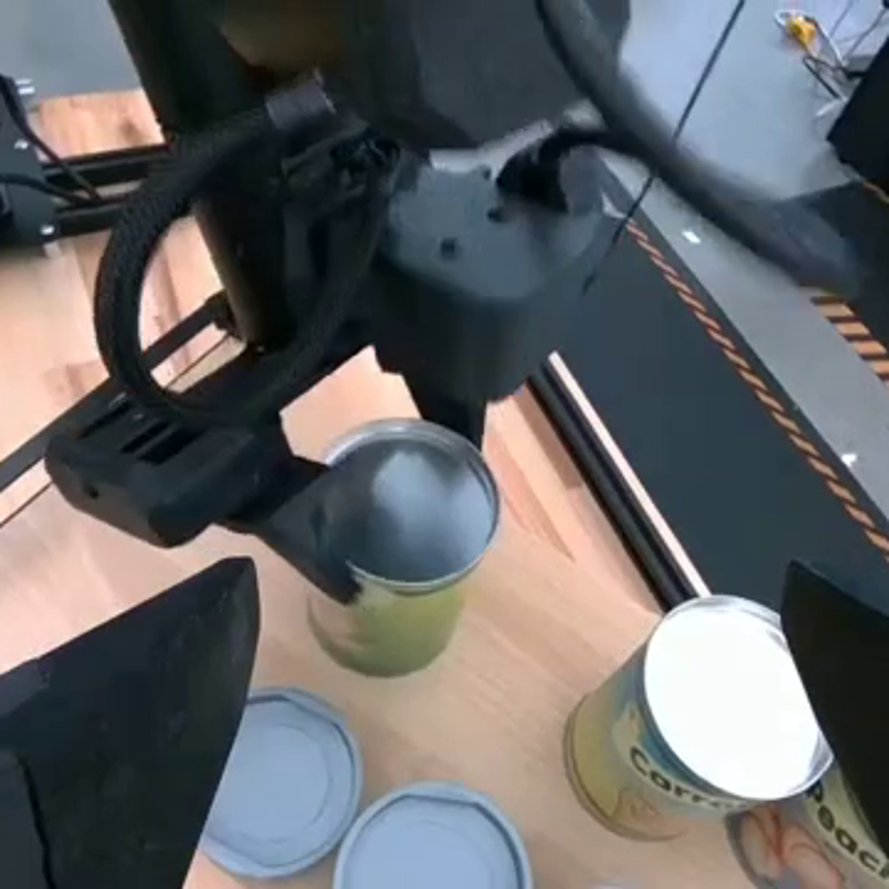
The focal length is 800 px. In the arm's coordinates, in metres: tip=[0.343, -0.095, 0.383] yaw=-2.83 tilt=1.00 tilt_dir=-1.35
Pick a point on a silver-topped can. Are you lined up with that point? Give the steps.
Silver-topped can: pixel (396, 544)
Where the gripper would land if lowered vertically: (407, 848)
Offset right in the picture ≈ -0.012 m
Offset up in the picture ≈ 0.083 m
Picture right, in the arm's axes = (cos(yaw), sin(yaw)) = (cos(-2.83), sin(-2.83)) = (-0.952, -0.307)
Picture up, in the arm's axes = (-sin(yaw), cos(yaw)) = (0.307, -0.952)
Move = offset right × picture right + offset up × picture up = -0.012 × (-0.952, -0.307) + 0.083 × (0.307, -0.952) = (0.037, -0.075) m
Goal = tip + move = (0.343, -0.095) + (0.037, -0.075) = (0.380, -0.170) m
Length of the move = √(0.037² + (-0.075)²) = 0.084 m
Lined up (within 0.02 m)? 0.084 ≥ 0.02, so no
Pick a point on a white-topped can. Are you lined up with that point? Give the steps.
White-topped can: pixel (729, 712)
Where the gripper would land if lowered vertically: (407, 848)
Offset right in the picture ≈ 0.102 m
Offset up in the picture ≈ 0.036 m
Picture right, in the arm's axes = (cos(yaw), sin(yaw)) = (cos(-2.83), sin(-2.83)) = (-0.952, -0.307)
Picture up, in the arm's axes = (-sin(yaw), cos(yaw)) = (0.307, -0.952)
Move = offset right × picture right + offset up × picture up = 0.102 × (-0.952, -0.307) + 0.036 × (0.307, -0.952) = (-0.086, -0.066) m
Goal = tip + move = (0.343, -0.095) + (-0.086, -0.066) = (0.257, -0.161) m
Length of the move = √((-0.086)² + (-0.066)²) = 0.108 m
Lined up (within 0.02 m)? 0.108 ≥ 0.02, so no
